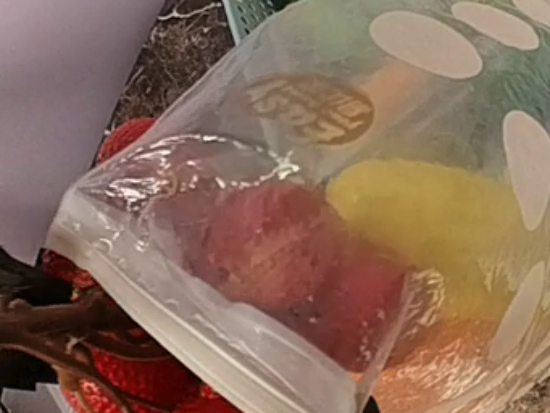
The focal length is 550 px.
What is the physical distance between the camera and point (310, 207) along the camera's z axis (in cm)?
9.9

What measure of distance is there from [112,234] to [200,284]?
0.019 meters

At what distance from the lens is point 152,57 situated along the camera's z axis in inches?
25.74

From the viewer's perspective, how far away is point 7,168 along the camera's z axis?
0.653 meters

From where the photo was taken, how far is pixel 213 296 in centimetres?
8.7

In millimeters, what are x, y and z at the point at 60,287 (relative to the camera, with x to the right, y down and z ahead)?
(-44, 17, 108)

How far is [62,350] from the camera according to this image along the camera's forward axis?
10.0cm

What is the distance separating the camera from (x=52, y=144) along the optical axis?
0.683m

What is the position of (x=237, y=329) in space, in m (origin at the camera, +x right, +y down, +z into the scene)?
(-0.006, 0.019, 0.085)

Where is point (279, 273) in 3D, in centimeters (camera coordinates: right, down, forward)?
(0.1, 1.1, 9.2)

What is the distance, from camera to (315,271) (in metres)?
0.094

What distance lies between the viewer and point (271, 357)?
0.083m

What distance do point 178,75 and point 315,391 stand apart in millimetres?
556

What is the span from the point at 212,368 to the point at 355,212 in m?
0.040

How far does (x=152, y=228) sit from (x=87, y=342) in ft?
0.105

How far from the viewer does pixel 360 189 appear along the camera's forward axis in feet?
0.343

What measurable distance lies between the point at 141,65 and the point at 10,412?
1.705 feet

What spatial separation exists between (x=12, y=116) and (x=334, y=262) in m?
0.649
